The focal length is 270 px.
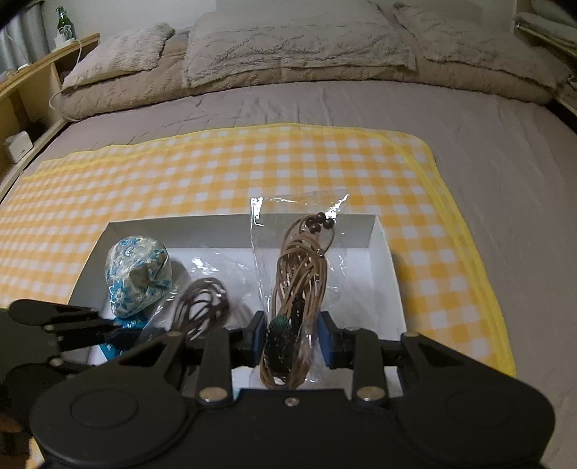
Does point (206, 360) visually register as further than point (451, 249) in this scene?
No

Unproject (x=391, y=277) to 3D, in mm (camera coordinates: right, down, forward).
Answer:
(82, 23, 220)

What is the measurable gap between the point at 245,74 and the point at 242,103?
15.7 centimetres

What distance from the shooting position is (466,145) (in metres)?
0.44

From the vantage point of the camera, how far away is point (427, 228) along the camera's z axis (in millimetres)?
314

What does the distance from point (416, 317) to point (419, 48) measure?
33.81 inches

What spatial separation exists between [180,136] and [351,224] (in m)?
0.42

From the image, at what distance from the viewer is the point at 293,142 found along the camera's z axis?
0.44 meters

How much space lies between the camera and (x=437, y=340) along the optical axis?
22.4 centimetres

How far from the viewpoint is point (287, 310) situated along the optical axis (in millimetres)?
133

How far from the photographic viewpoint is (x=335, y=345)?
0.10 metres

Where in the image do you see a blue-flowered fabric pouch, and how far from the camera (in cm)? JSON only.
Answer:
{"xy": [137, 276], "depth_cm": 22.8}

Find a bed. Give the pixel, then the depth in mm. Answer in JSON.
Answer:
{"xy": [505, 162], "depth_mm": 404}

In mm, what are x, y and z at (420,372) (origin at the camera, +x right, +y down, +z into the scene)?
(34, 33, 62)

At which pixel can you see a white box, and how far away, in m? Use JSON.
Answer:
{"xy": [382, 249], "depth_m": 0.242}

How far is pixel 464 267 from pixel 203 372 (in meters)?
0.31

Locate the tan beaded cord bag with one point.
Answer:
(301,274)

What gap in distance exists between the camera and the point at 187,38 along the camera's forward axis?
0.66 meters

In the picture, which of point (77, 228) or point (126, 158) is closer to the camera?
point (77, 228)

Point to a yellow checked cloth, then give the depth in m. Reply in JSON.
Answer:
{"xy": [252, 162], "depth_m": 0.406}

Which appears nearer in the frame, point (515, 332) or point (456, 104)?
point (515, 332)

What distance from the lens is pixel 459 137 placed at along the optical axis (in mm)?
456
